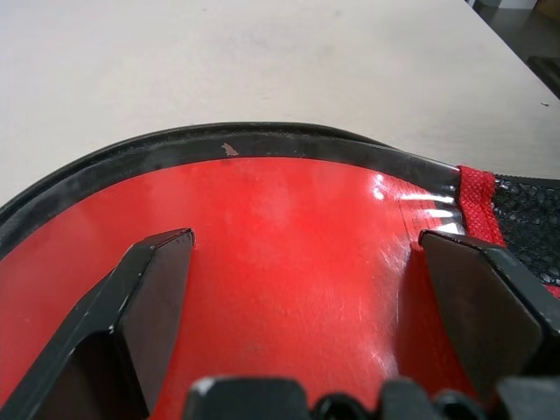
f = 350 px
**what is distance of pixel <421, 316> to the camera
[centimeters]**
~9.5 cm

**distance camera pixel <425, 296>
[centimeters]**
~9.8 cm

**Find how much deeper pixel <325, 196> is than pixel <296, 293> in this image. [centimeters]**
~2.2 cm

